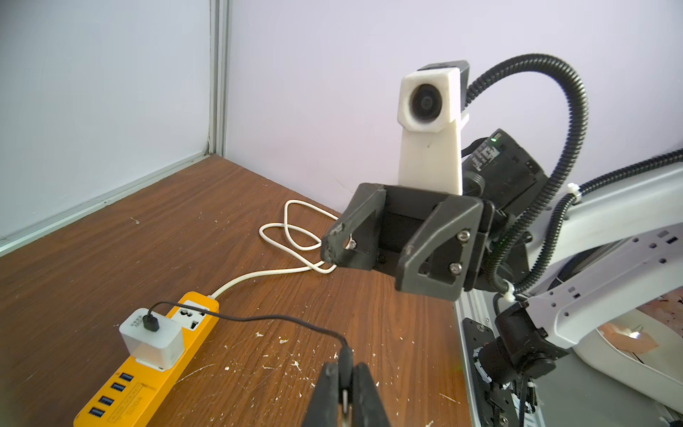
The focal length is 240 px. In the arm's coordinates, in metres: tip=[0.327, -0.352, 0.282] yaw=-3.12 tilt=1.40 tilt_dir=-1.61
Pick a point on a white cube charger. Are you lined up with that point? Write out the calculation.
White cube charger: pixel (157, 347)
Spot straight below the gripper: (342, 367)
Offset right in the image ≈ -0.136 m
Offset up in the image ≈ 0.080 m
Image right, in the arm's axes = (cos(yaw), sin(yaw)) = (cos(-3.12), sin(-3.12)) = (-1.000, -0.022)
Image up, in the arm's axes = (-sin(yaw), cos(yaw)) = (0.022, -1.000)
Move = offset right * image right + offset up * image up = -0.136 * (-1.000, -0.022) + 0.080 * (0.022, -1.000) = (0.138, -0.077) m
Goal = tip + move = (0.327, -0.352) + (0.138, -0.077) = (0.465, -0.429) m
Distance to move = sqrt(0.138^2 + (-0.077)^2) = 0.158 m
Lined up (within 0.02 m)? 0.158 >= 0.02, so no
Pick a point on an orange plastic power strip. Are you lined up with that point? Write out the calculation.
Orange plastic power strip: pixel (124, 405)
Spot straight below the gripper: (342, 367)
Offset right in the image ≈ -0.155 m
Offset up in the image ≈ 0.046 m, after correcting for the viewing angle (in raw pixels, the point is below the landing spot)
Image right, in the arm's axes = (cos(yaw), sin(yaw)) = (cos(-3.12), sin(-3.12)) = (-1.000, -0.022)
Image up, in the arm's axes = (-sin(yaw), cos(yaw)) = (0.022, -1.000)
Move = offset right * image right + offset up * image up = -0.155 * (-1.000, -0.022) + 0.046 * (0.022, -1.000) = (0.156, -0.043) m
Goal = tip + move = (0.327, -0.352) + (0.156, -0.043) = (0.483, -0.395) m
Distance to move = sqrt(0.156^2 + (-0.043)^2) = 0.162 m
Lined up (within 0.02 m)? 0.162 >= 0.02, so no
